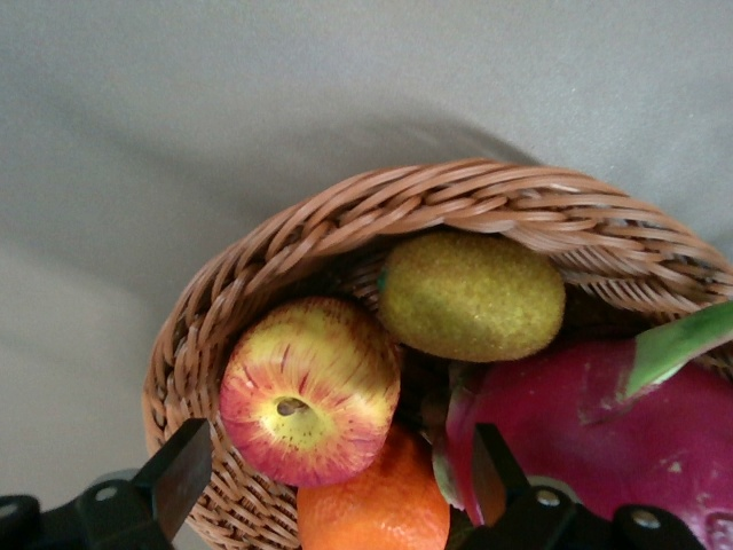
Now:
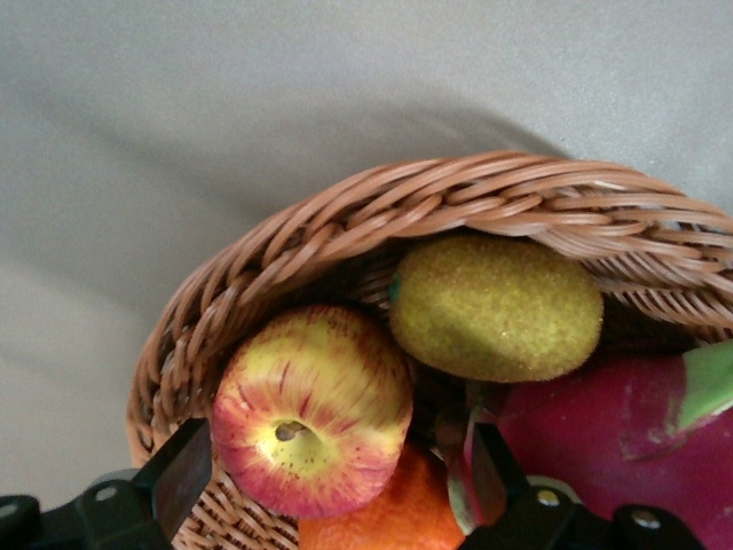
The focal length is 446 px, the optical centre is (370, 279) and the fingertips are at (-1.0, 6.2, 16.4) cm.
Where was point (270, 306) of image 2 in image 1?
[271, 297]
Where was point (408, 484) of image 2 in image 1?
[396, 459]
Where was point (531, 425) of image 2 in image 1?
[504, 400]
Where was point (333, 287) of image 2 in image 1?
[328, 279]
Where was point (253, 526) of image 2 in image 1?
[255, 503]
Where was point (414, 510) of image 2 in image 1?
[402, 482]
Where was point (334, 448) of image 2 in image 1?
[329, 421]
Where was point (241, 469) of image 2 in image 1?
[246, 442]
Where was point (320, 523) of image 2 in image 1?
[317, 494]
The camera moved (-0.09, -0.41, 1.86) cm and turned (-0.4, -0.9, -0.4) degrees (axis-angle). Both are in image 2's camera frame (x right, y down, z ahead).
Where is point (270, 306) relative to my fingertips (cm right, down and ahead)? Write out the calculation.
Match in image 1: (271, 297)
Lens distortion: small
With the camera's turn undone = (271, 297) rotated by (0.4, 0.9, 0.4) degrees = (278, 293)
Parallax in y = 293 - 306 = -13 px
Pixels from centre = 293 - 279 = 14 px
Depth = (focal length · move down - pixels from centre · move ahead) / parallax = (446 · (-0.41) - 14 · 1.86) / (-13) = (-182.86 - 26.04) / (-13) = -208.9 / (-13) = 16.1 cm
Right of the camera = (x - centre x) · depth / focal length = (270 - 370) · 16.1 / 446 = -3.6 cm
Down from the camera = (y - centre y) · depth / focal length = (306 - 279) · 16.1 / 446 = 1.0 cm
Offset = (right, down, depth) - fingertips = (-3.6, 1.0, 16.1) - (-1.0, 6.2, 16.4) = (-2.6, -5.2, -0.3) cm
Would closing now pinch that exact spot? no
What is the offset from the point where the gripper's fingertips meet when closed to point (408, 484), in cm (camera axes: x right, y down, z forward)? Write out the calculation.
Match in image 1: (396, 459)
Lens distortion: small
With the camera's turn undone = (396, 459) rotated by (0.4, 0.9, 0.4) degrees = (402, 456)
Parallax in y = 456 - 484 = -28 px
Pixels from centre = 456 - 279 = 177 px
Depth = (focal length · move down - pixels from centre · move ahead) / parallax = (446 · (-0.41) - 177 · 1.86) / (-28) = (-182.86 - 329.22) / (-28) = -512.08 / (-28) = 18.3 cm
Right of the camera = (x - centre x) · depth / focal length = (408 - 370) · 18.3 / 446 = 1.6 cm
Down from the camera = (y - centre y) · depth / focal length = (484 - 279) · 18.3 / 446 = 8.4 cm
Offset = (right, down, depth) - fingertips = (1.6, 8.4, 18.3) - (-1.0, 6.2, 16.4) = (2.6, 2.2, 1.9) cm
Would closing now pinch that exact spot? no
